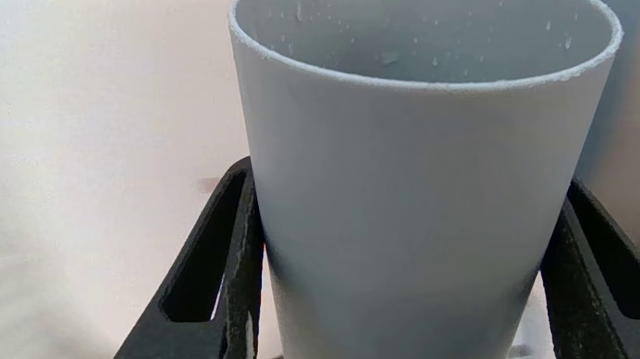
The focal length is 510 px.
Checking the surface at [184, 165] against the cup seen at [418, 215], the one with less depth is the cup seen at [418, 215].
Checking the surface at [361, 42] against the surface at [611, 241], the one with less depth is the surface at [611, 241].
Checking the surface at [630, 56] against the surface at [222, 329], the one with less depth is the surface at [222, 329].
Checking the surface at [336, 297] against the surface at [407, 118], the one with less depth is the surface at [407, 118].
In the real scene, the cup seen at [418, 215] and the surface at [407, 118] are separated by 1.7 centimeters, point to point.
